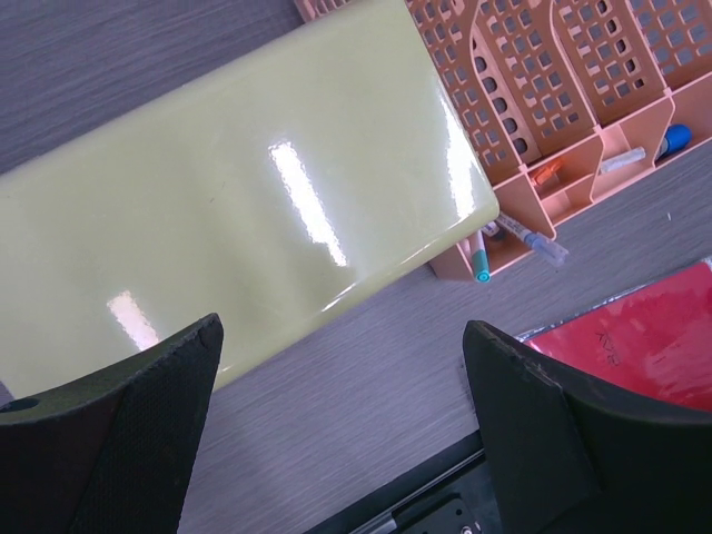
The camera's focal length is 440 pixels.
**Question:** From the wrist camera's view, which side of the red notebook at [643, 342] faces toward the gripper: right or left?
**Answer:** left

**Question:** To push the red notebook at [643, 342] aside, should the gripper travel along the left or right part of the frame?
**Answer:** right

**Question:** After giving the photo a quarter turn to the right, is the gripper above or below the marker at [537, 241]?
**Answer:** above

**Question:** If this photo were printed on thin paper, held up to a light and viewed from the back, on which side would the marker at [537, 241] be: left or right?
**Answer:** left

